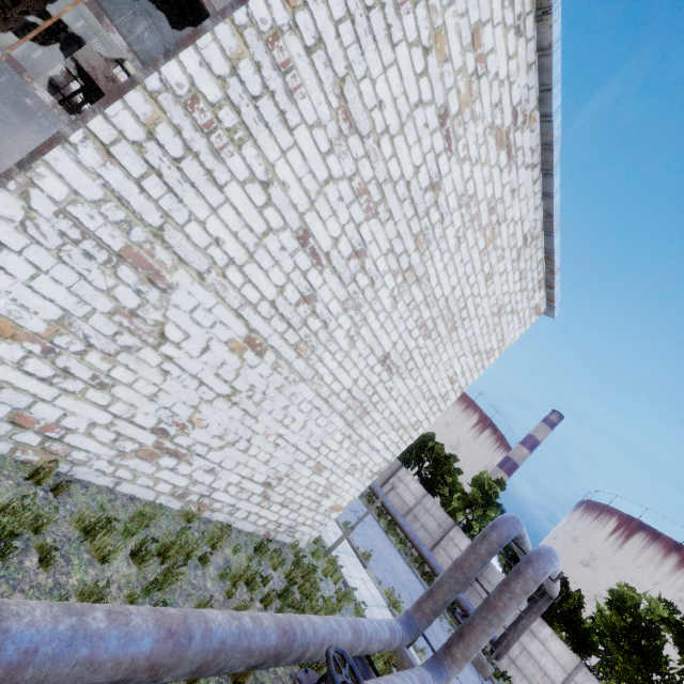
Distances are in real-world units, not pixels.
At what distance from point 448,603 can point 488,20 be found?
1234 centimetres

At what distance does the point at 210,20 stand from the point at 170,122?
121 cm

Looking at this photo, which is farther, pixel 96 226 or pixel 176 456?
pixel 176 456

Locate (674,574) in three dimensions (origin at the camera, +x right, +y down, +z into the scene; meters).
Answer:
(58.53, 40.87, 60.12)

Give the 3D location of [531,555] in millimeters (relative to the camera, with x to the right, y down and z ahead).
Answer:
(4750, 5338, 8562)

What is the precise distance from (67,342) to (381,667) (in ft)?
33.2

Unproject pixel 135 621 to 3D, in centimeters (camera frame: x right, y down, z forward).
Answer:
(-187, 252, 309)

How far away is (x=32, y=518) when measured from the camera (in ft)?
13.3

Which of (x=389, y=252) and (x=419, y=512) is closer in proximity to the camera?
(x=389, y=252)

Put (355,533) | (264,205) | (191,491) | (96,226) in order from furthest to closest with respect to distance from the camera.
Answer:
(355,533)
(191,491)
(264,205)
(96,226)

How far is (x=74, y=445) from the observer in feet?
17.2

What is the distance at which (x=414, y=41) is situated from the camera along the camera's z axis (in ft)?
16.8

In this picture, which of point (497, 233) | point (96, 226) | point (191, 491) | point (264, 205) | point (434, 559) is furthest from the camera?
point (434, 559)

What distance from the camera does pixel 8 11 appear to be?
46.0ft

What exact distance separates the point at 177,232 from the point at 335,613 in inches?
366

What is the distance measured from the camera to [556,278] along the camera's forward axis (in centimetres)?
1034

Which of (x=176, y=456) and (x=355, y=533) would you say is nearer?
(x=176, y=456)

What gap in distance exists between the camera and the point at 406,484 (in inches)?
1077

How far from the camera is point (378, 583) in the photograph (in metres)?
13.4

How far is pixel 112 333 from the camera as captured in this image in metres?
4.80

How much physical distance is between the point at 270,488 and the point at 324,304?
189 inches

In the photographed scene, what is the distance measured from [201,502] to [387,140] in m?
7.85

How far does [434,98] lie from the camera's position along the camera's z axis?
5.73m
